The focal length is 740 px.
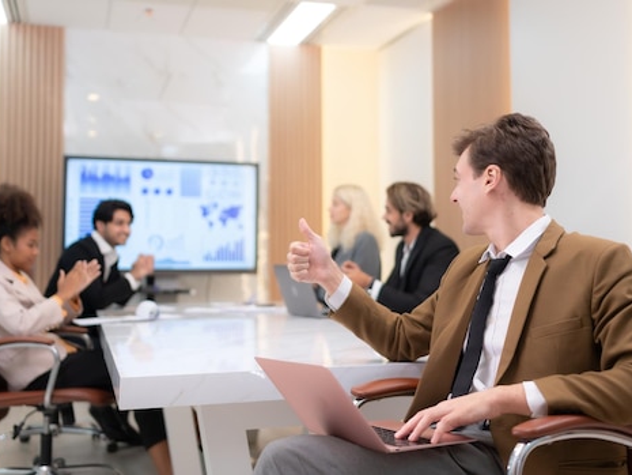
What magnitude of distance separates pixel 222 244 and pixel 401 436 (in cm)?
494

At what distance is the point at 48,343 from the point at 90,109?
3.68 metres

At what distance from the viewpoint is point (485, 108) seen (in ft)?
17.0

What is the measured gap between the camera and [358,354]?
233cm

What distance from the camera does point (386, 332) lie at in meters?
2.09

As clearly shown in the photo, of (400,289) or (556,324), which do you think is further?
(400,289)

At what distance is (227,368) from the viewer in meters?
2.01

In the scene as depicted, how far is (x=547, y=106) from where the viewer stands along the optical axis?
14.5 feet

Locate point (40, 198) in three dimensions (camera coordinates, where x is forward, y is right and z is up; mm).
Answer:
(6124, -2269, 324)

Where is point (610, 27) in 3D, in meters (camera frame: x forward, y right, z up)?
(3.88, 1.55, 1.10)

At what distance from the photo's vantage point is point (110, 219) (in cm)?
465

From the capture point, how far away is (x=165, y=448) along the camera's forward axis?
3160mm

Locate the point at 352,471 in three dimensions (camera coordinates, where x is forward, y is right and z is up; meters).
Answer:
(1.58, 0.08, -0.50)

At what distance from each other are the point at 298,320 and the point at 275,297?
3.13 meters

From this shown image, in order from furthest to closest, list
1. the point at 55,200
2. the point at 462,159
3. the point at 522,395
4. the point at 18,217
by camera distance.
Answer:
the point at 55,200
the point at 18,217
the point at 462,159
the point at 522,395

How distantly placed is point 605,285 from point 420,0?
14.6 feet

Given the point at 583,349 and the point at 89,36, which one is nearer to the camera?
the point at 583,349

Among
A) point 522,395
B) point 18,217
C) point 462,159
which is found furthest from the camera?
point 18,217

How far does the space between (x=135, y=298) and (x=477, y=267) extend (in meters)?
4.84

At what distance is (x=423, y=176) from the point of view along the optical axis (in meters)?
6.24

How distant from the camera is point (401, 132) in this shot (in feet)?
21.9

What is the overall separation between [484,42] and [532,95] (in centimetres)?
82
